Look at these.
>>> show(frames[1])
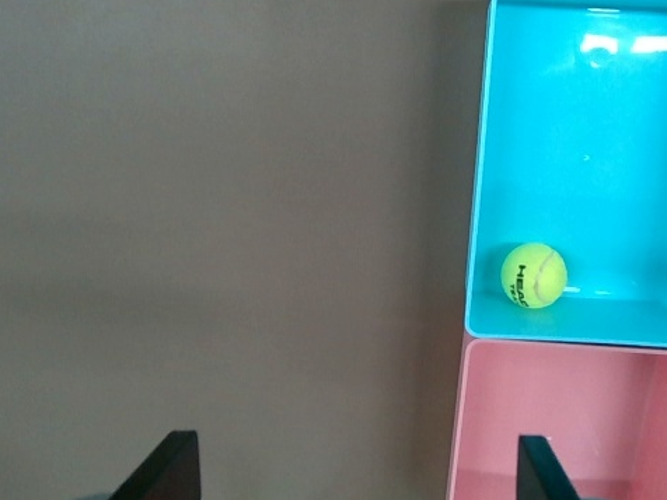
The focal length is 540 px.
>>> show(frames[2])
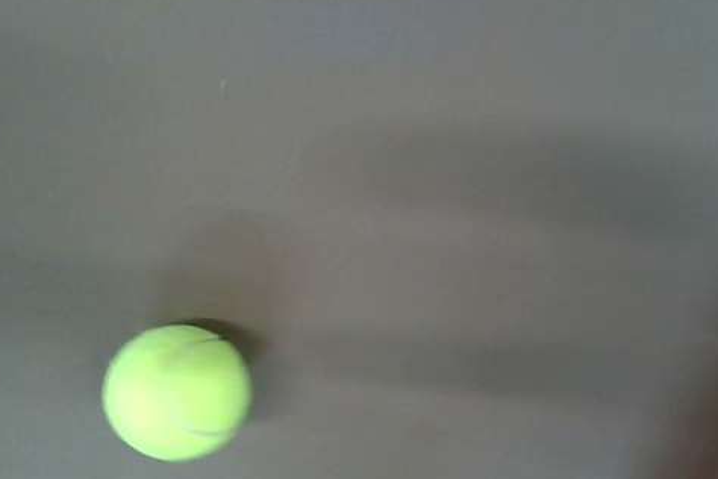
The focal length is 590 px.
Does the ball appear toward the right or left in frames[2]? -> left
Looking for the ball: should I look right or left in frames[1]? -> right
